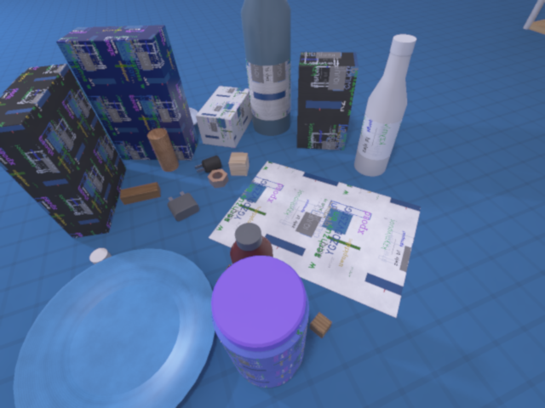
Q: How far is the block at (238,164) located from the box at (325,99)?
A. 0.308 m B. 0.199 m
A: B
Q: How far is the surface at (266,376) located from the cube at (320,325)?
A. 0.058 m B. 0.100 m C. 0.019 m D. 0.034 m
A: B
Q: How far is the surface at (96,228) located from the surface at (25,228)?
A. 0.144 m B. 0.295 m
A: A
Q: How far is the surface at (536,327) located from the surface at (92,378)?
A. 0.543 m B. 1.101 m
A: A
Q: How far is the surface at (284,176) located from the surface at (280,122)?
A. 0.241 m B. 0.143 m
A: B
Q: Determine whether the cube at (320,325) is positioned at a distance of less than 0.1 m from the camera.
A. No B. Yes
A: A
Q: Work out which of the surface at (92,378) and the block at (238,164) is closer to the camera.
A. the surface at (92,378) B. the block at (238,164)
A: A
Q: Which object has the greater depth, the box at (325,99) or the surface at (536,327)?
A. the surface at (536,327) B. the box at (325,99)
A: B
